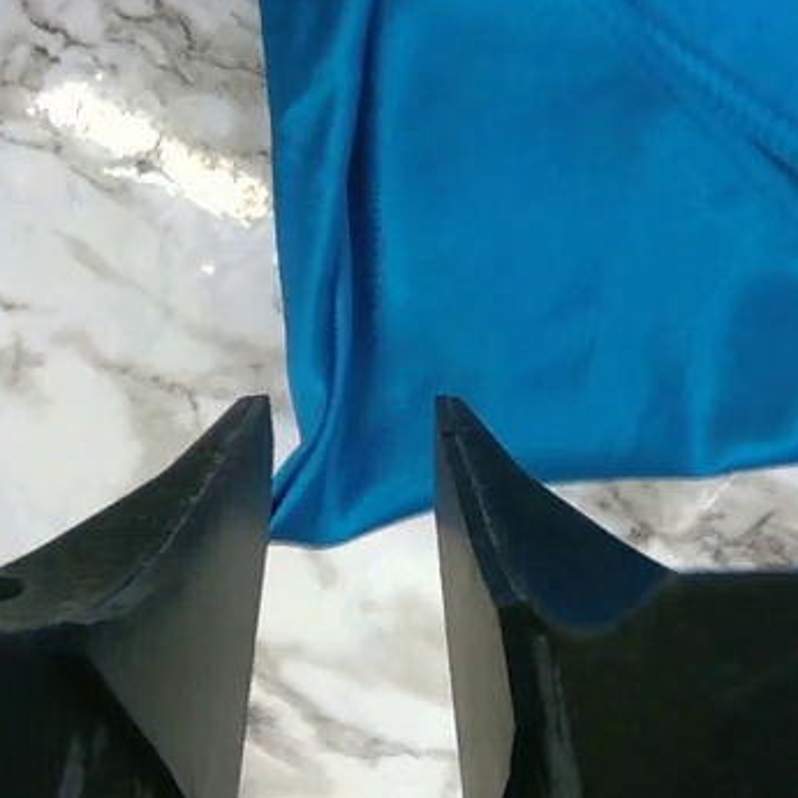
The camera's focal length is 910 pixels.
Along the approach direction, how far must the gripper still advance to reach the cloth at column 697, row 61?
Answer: Something like 0.099m.
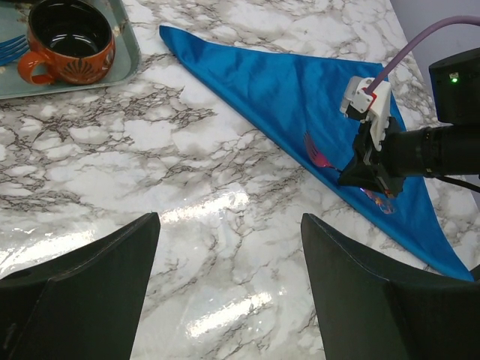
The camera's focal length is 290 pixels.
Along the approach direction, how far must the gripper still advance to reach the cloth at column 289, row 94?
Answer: Something like 0.341m.
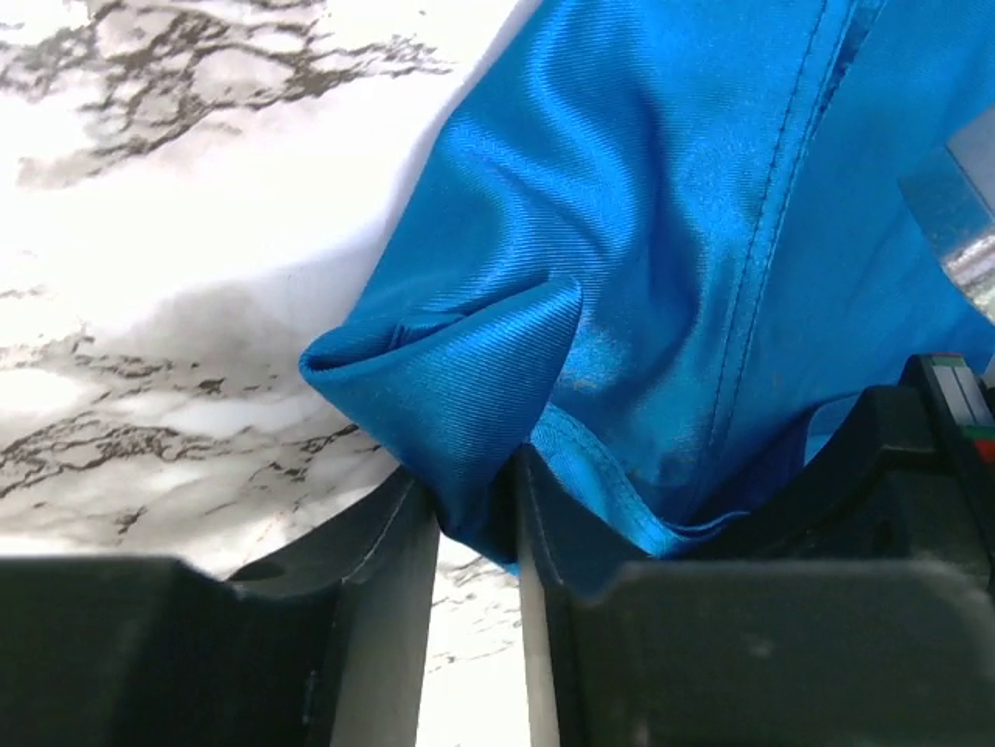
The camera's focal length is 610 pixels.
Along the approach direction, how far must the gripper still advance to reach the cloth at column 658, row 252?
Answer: Something like 0.037m.
